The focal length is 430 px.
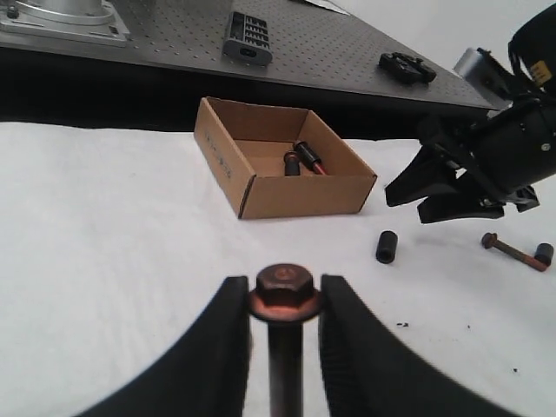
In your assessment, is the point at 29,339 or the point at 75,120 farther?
the point at 75,120

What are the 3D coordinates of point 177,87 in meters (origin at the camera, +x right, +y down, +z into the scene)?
(-0.123, -0.126, 0.525)

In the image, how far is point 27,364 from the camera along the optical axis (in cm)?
23.8

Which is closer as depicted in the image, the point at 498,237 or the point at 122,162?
the point at 122,162

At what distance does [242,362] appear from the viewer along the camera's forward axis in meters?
0.100

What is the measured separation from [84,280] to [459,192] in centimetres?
31.0

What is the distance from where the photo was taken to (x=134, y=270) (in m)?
0.314

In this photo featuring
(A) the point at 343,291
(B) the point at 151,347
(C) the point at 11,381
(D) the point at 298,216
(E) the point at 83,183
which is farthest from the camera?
(D) the point at 298,216

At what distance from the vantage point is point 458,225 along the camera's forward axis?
20.42 inches

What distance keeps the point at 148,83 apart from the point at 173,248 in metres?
0.247

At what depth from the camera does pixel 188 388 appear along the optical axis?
0.067 metres

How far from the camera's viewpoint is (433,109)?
0.757 metres

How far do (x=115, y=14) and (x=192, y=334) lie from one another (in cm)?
58.0

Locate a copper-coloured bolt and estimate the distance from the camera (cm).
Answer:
(284, 366), 11.2 cm

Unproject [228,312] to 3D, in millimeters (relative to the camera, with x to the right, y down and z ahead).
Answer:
(-11, 27, 93)

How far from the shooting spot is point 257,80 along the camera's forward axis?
569mm

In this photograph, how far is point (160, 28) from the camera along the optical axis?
2.002 ft

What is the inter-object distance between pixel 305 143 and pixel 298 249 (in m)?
0.185
